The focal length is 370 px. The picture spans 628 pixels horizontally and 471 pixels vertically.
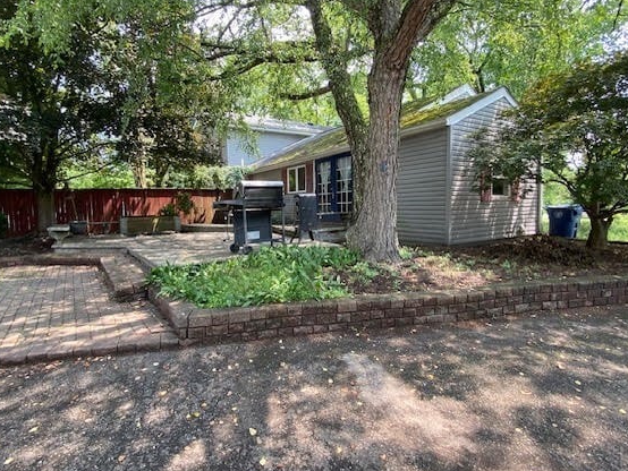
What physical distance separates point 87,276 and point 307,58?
19.9ft

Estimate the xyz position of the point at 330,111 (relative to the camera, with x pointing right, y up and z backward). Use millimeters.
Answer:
(945, 7448, -21875)

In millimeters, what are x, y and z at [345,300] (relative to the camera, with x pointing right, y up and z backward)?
(312, -666, -3794)

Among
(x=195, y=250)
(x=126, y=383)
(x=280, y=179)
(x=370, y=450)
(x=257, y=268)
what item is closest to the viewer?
(x=370, y=450)

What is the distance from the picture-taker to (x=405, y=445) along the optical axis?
2.11 meters

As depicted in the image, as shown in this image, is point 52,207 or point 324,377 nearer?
point 324,377

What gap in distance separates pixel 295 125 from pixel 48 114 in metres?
13.0

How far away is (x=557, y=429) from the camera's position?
7.56ft

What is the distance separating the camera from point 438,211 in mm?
8681

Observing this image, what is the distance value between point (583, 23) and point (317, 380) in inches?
431

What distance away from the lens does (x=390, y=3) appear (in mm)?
4949

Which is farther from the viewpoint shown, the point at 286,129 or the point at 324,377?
the point at 286,129

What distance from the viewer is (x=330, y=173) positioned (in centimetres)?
1175

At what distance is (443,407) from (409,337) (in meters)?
1.17

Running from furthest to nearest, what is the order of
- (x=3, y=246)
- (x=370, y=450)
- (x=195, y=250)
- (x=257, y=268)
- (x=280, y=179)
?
(x=280, y=179), (x=3, y=246), (x=195, y=250), (x=257, y=268), (x=370, y=450)

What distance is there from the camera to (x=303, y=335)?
3.61 meters

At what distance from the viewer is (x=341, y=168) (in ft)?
36.9

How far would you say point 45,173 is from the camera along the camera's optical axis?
9.72 metres

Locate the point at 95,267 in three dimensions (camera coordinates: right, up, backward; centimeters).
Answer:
(-428, -63, -698)

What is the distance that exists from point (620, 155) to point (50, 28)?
28.7ft

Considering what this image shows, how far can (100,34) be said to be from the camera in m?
8.60

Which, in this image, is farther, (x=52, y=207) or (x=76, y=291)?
(x=52, y=207)

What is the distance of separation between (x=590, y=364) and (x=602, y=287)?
224cm
